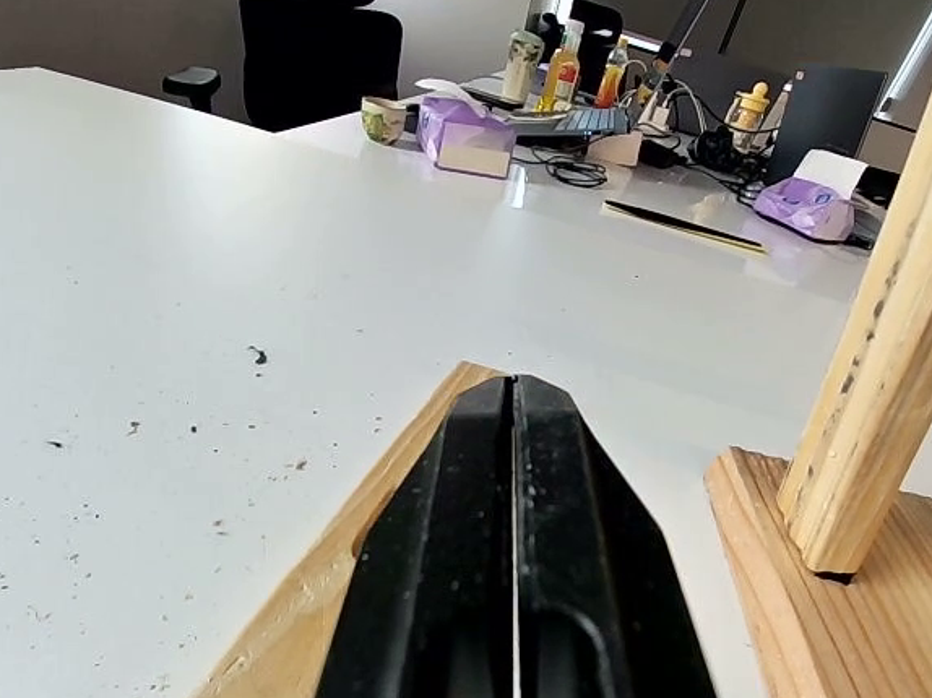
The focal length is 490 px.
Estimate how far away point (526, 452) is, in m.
0.071
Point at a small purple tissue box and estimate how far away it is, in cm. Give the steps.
Pixel: (470, 143)
Opposite edges: (418, 127), (513, 146)
Size in the image = √((513 − 418)² + (146 − 127)²) = 97 px
Actual size ≈ 12.3 cm
Distance from the camera = focal length × actual size / size in the image = 490 × 12.3 / 97 = 62.1 cm
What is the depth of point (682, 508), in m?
0.230
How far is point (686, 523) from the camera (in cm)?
22.3
